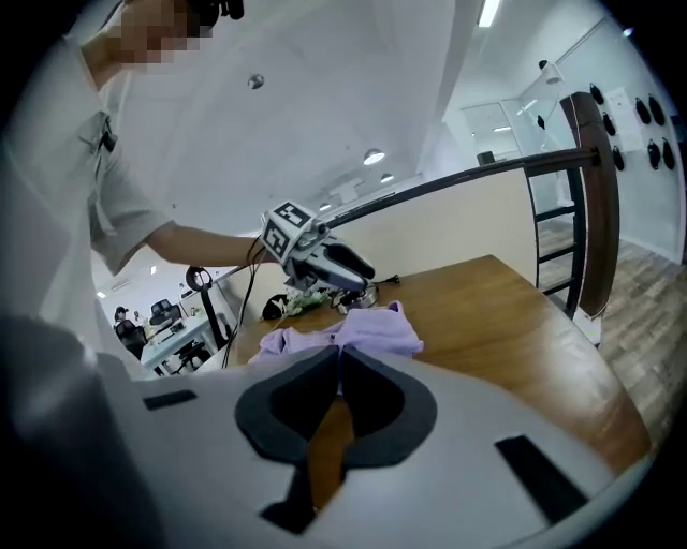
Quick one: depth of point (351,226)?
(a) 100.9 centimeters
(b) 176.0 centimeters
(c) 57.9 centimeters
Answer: c
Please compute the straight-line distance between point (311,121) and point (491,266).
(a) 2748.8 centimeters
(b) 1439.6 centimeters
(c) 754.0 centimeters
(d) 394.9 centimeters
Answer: d
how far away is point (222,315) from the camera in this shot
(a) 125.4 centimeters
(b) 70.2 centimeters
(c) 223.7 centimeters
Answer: a
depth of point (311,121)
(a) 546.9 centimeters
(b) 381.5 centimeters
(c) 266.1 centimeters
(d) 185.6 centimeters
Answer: c
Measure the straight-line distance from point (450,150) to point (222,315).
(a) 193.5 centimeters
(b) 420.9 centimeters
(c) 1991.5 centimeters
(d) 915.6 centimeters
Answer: b
